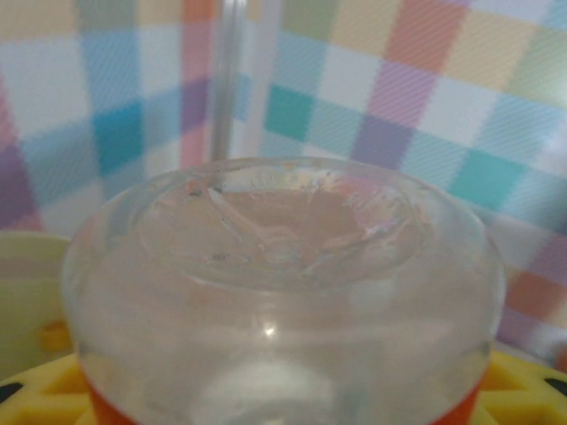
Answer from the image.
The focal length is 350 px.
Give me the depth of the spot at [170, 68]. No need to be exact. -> 20 inches
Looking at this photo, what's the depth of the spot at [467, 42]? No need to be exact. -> 19 inches
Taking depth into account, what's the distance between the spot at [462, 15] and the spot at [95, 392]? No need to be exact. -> 23 inches
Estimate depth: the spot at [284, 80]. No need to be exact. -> 24 inches
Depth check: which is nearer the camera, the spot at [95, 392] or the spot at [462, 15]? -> the spot at [95, 392]
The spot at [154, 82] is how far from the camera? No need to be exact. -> 19 inches
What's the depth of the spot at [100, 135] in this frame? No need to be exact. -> 17 inches
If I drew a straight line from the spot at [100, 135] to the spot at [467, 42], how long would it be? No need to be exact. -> 20 inches
